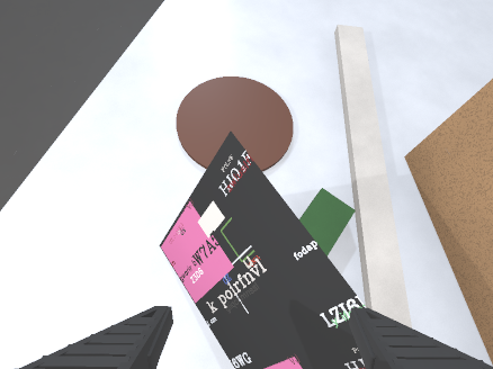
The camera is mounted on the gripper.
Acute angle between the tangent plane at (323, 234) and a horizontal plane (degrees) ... 0
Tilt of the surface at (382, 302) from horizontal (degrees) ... 0
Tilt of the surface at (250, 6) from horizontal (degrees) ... 0
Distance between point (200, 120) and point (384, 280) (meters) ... 0.187
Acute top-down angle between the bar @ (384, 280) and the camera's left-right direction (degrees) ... 88
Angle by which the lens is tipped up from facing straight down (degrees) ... 25
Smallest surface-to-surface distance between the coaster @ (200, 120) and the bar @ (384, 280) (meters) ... 0.048
